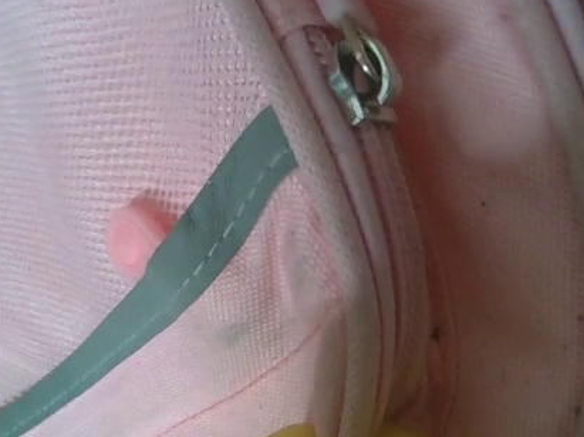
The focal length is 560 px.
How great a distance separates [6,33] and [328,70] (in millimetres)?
91

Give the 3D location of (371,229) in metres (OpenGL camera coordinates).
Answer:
(0.012, -0.002, -0.084)

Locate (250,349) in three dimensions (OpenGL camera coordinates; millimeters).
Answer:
(-7, -24, -102)

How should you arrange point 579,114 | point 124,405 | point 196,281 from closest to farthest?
point 579,114 < point 196,281 < point 124,405

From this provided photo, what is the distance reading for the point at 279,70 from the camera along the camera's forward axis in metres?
0.087

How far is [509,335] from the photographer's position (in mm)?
92

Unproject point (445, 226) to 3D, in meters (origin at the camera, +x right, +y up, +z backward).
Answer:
(0.027, -0.001, -0.097)

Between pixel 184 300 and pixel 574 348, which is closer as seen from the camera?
pixel 574 348

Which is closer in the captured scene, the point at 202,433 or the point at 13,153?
the point at 202,433

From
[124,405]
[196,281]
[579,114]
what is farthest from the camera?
[124,405]

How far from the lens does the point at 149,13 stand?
0.110 meters

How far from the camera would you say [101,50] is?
11.9 cm

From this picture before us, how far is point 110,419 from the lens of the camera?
0.433 ft

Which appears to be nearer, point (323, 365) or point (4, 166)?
point (323, 365)

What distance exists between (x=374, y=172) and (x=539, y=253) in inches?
1.17

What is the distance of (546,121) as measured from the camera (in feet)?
0.275

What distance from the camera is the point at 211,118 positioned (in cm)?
10.2

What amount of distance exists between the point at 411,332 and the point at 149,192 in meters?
0.059

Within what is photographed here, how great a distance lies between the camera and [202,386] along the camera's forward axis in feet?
0.366

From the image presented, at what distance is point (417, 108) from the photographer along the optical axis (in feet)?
0.314

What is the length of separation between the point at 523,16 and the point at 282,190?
45 mm

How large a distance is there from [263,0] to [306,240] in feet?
0.126
